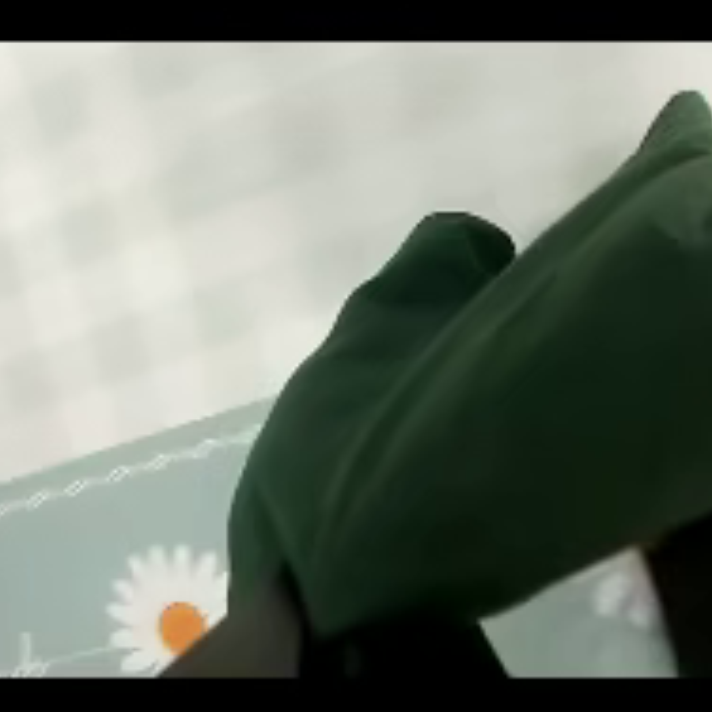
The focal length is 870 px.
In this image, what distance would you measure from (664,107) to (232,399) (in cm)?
30.4

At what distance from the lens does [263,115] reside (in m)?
0.546

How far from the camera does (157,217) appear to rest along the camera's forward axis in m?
0.574

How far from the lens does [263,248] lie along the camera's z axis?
553 millimetres

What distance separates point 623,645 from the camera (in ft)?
1.681

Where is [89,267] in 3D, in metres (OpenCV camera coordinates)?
(-0.183, -0.061, 0.591)

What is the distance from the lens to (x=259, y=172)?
55.0 cm

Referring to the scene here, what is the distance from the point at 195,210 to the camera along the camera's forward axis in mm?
565

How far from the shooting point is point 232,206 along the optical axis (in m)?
0.557

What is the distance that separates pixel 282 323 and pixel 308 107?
0.434ft

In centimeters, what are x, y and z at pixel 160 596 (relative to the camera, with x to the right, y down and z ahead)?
(-13.8, 17.0, 59.9)

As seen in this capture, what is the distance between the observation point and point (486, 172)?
20.09 inches

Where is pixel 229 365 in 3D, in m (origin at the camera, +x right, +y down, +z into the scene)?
(-0.083, 0.006, 0.564)

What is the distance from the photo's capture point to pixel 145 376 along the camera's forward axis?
1.919ft

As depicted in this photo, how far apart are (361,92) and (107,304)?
0.721ft

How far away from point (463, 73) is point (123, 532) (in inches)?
14.79

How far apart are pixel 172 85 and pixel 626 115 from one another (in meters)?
0.278
